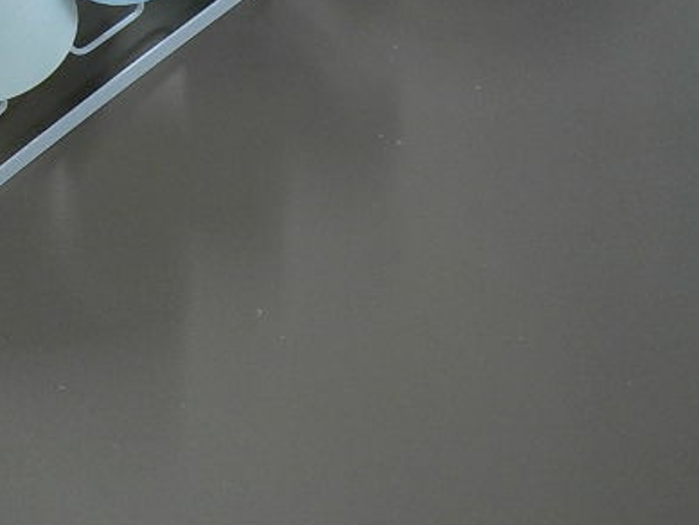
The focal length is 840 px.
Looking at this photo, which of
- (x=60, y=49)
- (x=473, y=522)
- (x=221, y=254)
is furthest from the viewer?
(x=221, y=254)

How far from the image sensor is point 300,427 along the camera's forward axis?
0.403m

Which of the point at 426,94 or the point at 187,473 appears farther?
the point at 426,94

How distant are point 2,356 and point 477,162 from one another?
0.835 feet

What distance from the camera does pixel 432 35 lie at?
0.434 m

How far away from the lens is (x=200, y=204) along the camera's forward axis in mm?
422

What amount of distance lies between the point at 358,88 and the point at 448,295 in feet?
0.382

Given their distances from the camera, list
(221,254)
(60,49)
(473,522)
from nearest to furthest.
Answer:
(60,49), (473,522), (221,254)

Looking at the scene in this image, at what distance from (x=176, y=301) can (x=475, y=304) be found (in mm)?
147

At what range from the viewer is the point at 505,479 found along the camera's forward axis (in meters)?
0.395

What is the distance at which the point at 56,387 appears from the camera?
0.409 m

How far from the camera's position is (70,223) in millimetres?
423

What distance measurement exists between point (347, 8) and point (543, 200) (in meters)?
0.144

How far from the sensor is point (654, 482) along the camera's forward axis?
39.3 cm

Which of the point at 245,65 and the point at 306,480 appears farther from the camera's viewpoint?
the point at 245,65

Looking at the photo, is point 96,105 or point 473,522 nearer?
point 473,522

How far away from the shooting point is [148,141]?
429 mm

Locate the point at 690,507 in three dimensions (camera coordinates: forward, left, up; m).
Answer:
(0.390, -0.157, -0.113)

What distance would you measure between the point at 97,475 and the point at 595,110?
30.4 centimetres

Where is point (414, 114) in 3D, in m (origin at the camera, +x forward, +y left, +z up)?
(0.427, -0.033, 0.076)

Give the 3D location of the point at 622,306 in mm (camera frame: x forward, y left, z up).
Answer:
(407, -132, -21)

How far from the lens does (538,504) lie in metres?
0.393
